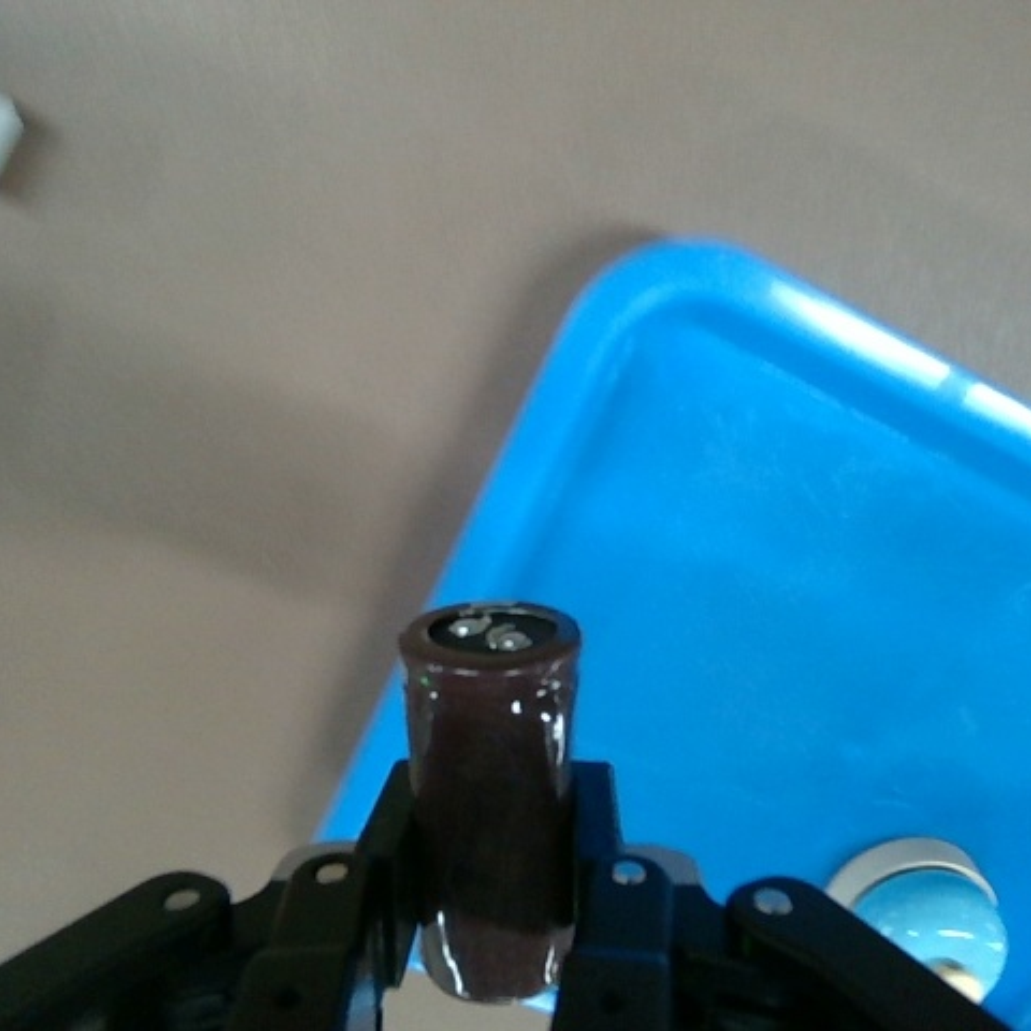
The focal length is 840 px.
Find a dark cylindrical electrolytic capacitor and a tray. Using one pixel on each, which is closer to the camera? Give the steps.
Dark cylindrical electrolytic capacitor: at (490, 666), depth ≈ 12.5 cm
Tray: at (881, 606), depth ≈ 28.5 cm
Comparison: 12.5 < 28.5
Closer: dark cylindrical electrolytic capacitor
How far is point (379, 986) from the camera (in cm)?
12.2
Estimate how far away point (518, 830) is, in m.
0.130
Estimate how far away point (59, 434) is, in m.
0.257
